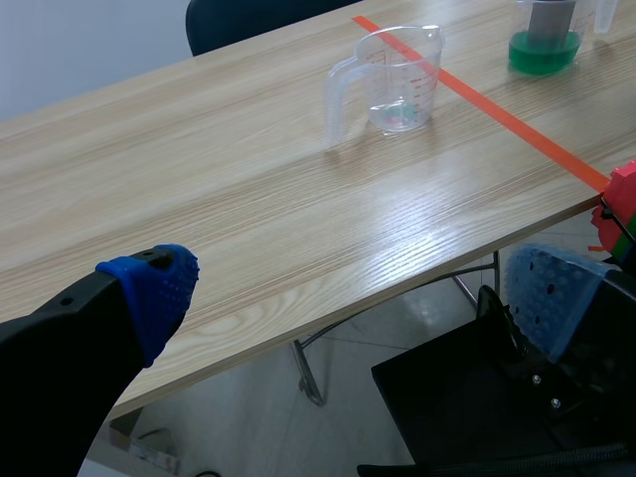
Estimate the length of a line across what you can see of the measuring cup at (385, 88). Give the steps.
Physical span ~ 10.9 cm
Opposite edges: (375, 32), (393, 131)
Span in pixels = sqrt((393 - 375)**2 + (131 - 32)**2) = 101 px
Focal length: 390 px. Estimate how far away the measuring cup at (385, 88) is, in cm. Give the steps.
Depth = focal length * physical span / span in pixels = 390 * 10.9 / 101 = 42.1 cm
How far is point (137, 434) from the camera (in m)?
1.018
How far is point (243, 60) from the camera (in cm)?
64.1
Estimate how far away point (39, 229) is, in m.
0.437
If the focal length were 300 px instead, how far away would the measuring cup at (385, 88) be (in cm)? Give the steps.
Depth = focal length * physical span / span in pixels = 300 * 10.9 / 101 = 32.4 cm
